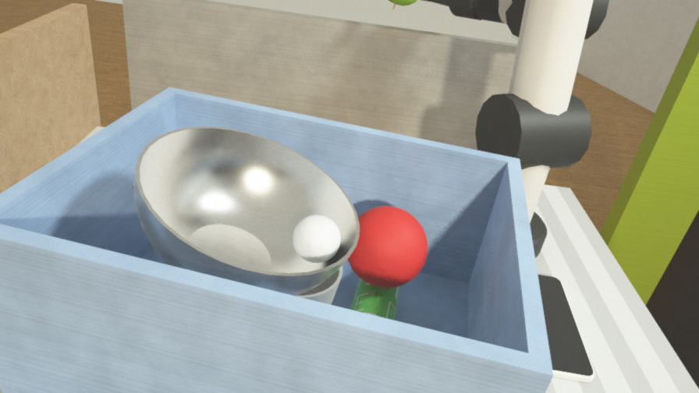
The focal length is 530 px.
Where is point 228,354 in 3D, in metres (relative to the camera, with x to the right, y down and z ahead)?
(-0.083, 0.108, 0.364)

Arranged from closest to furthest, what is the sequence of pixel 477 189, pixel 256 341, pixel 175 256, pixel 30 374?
pixel 256 341, pixel 175 256, pixel 30 374, pixel 477 189

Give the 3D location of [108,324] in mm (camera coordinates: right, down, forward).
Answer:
(-169, 90, 375)

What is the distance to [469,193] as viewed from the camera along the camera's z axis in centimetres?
58.6

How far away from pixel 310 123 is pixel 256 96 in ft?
1.60

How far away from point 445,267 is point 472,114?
0.49 meters

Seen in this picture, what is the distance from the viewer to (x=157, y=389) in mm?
400

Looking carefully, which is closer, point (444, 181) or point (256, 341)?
point (256, 341)

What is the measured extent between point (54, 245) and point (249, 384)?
16.2 cm

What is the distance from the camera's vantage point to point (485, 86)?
1.01m

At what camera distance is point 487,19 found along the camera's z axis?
32.35 inches

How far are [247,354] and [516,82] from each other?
446mm

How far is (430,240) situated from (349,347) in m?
0.31

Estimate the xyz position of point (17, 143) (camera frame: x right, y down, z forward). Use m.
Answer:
(-0.411, -0.065, 0.661)

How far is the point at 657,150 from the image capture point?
1.65 m

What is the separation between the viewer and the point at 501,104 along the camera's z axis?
0.63 meters

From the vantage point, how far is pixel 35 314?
38.6 cm

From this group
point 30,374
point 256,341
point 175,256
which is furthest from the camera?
point 30,374

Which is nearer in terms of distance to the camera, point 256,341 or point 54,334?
point 256,341

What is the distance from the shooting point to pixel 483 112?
66.8cm

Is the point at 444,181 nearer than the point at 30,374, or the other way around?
the point at 30,374

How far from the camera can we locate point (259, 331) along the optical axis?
1.138ft

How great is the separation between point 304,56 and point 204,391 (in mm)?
728
